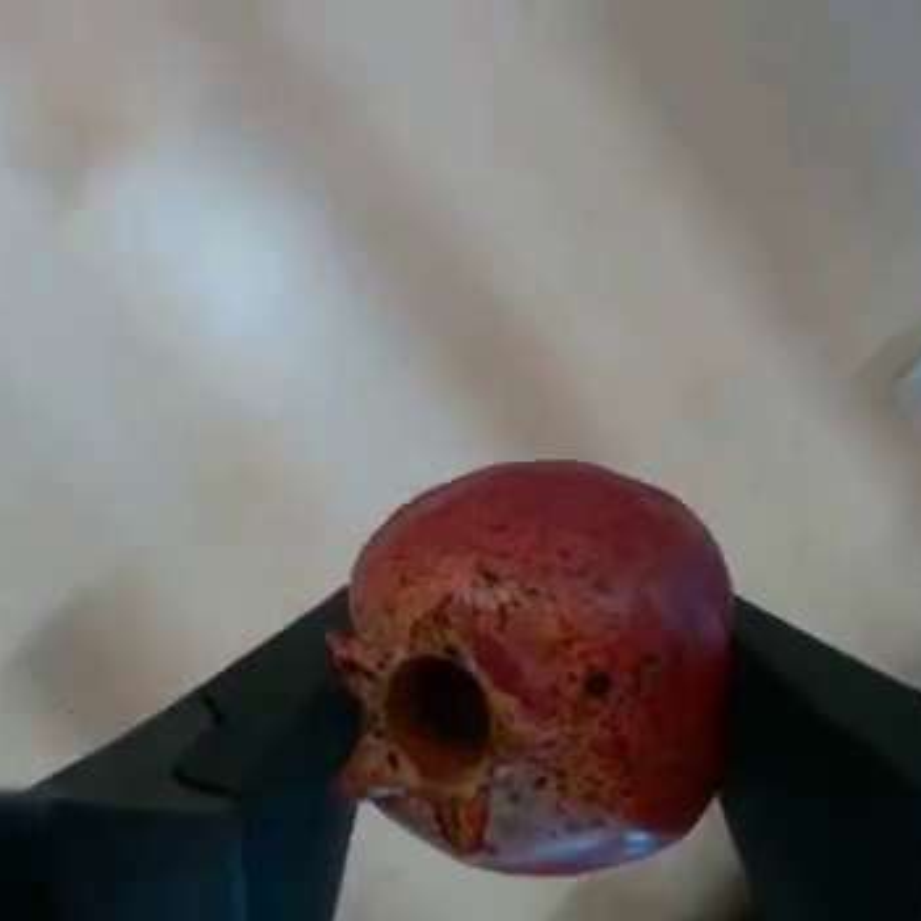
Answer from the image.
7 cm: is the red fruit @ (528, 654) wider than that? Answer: no
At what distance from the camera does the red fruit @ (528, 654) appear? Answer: 0.078 m from the camera.
